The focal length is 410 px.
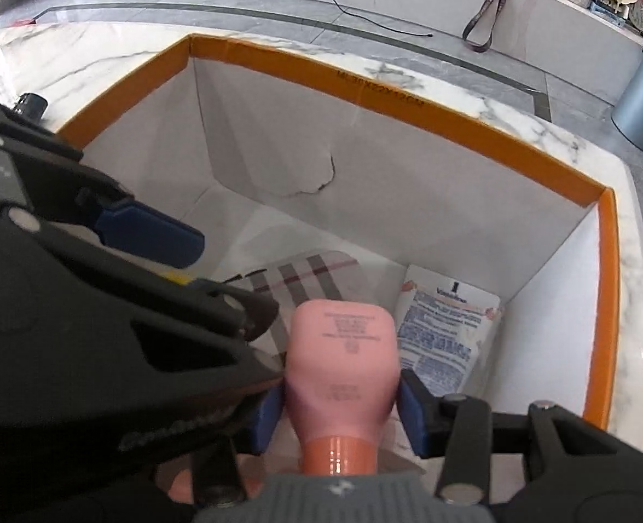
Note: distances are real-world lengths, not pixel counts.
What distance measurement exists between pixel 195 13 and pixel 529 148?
1558 millimetres

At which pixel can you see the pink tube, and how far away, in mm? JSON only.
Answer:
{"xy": [342, 356], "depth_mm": 132}

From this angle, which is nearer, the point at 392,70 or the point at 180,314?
the point at 180,314

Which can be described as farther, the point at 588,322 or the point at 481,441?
the point at 588,322

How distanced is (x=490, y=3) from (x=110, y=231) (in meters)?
1.49

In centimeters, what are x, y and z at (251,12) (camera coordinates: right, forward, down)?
(-26.6, 129.1, -91.3)

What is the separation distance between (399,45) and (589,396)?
4.417ft

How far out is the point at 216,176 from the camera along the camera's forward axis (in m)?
0.26

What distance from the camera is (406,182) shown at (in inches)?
7.48

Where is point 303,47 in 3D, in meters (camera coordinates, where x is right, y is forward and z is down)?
(-0.021, 0.385, -0.221)

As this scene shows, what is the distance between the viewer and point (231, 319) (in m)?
0.09

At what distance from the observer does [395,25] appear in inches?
50.83

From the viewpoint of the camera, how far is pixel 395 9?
1.29 metres

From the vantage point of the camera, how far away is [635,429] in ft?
0.63

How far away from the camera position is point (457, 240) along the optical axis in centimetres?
20.4

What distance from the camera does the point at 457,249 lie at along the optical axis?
0.686 ft

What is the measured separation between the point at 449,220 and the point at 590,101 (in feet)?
4.80

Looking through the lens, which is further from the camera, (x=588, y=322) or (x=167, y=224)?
(x=167, y=224)
